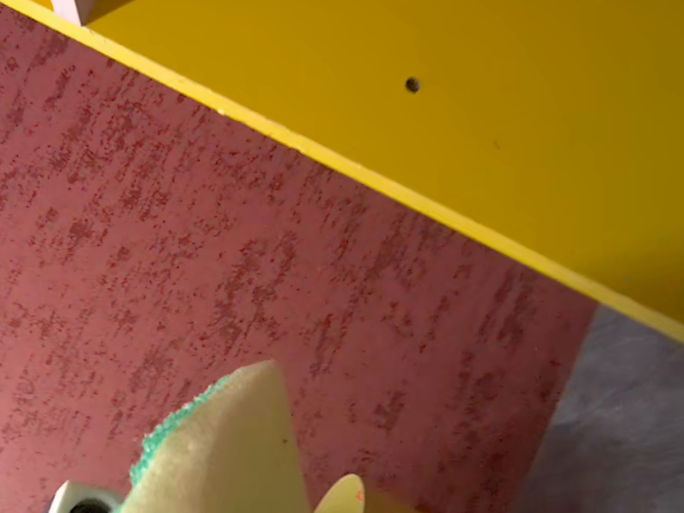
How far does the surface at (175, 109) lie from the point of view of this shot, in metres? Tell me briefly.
The surface at (175, 109) has a depth from the camera of 0.627 metres.
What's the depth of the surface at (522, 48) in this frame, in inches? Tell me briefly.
From the lens, the surface at (522, 48) is about 10.6 inches away.
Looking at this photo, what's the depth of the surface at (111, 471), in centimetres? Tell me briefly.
The depth of the surface at (111, 471) is 52.5 centimetres.
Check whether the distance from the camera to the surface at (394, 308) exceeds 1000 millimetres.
No.
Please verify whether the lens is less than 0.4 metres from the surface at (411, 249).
No.
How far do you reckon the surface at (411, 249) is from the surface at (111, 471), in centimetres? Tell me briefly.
Taking depth into account, the surface at (411, 249) and the surface at (111, 471) are 37.7 centimetres apart.
